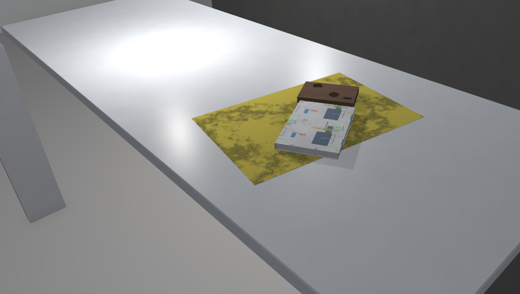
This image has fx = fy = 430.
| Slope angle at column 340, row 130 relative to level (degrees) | 0 |
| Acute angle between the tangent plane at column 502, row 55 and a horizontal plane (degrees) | 90 |
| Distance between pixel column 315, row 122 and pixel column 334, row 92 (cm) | 14.2 |
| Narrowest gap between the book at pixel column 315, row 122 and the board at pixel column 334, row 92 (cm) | 1.4 |
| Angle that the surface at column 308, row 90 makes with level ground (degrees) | 0 |
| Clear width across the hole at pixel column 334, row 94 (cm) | 2.3 |
